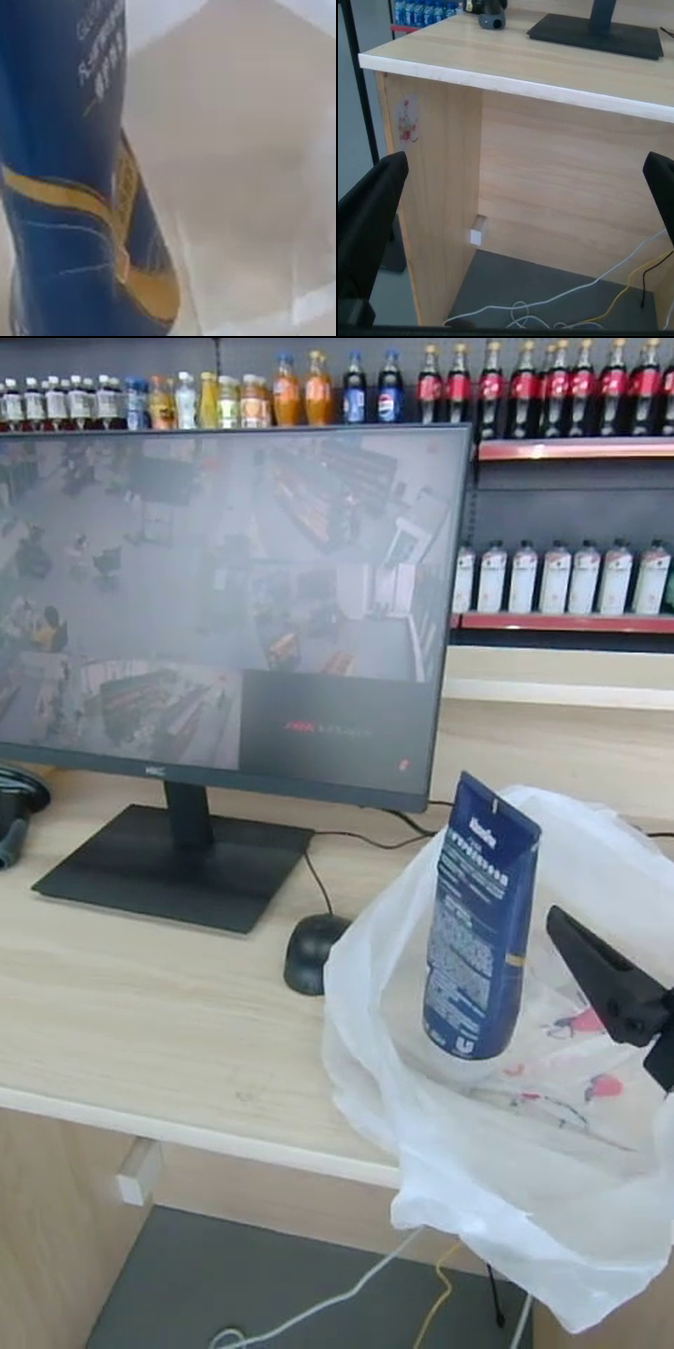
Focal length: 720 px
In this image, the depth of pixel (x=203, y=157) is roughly 308 mm.
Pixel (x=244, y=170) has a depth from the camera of 309 mm.
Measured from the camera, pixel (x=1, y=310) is 282 mm away.
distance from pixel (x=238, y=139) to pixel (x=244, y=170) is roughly 14 mm
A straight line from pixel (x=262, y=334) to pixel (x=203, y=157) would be 78 mm long.
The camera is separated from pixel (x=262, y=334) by 270 mm.
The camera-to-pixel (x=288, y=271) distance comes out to 289 mm.
